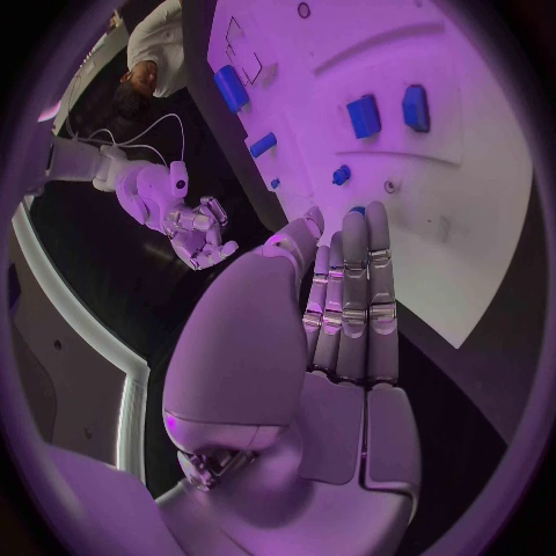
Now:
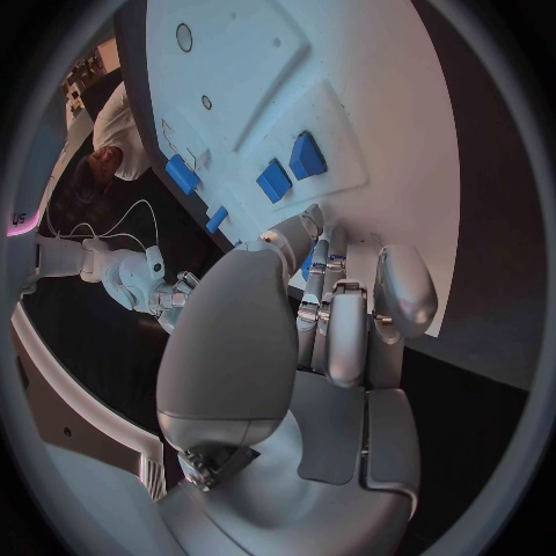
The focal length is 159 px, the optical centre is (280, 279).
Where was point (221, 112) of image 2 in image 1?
[320, 24]
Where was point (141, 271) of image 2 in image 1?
[162, 185]
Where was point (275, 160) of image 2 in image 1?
[371, 96]
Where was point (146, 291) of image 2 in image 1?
[163, 207]
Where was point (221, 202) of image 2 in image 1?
[272, 128]
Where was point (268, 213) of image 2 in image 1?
[329, 154]
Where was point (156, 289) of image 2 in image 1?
[175, 207]
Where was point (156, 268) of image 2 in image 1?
[179, 184]
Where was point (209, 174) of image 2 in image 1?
[265, 94]
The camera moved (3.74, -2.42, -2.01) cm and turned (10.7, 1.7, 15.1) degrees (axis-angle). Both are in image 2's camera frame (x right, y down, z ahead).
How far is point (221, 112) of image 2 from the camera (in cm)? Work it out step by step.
In image 1: (320, 24)
Lens distortion: too large to triangulate
Estimated depth ≈ 10.1 cm
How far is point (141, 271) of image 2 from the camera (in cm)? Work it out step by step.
In image 1: (162, 185)
Lens distortion: too large to triangulate
Estimated depth ≈ 26.9 cm
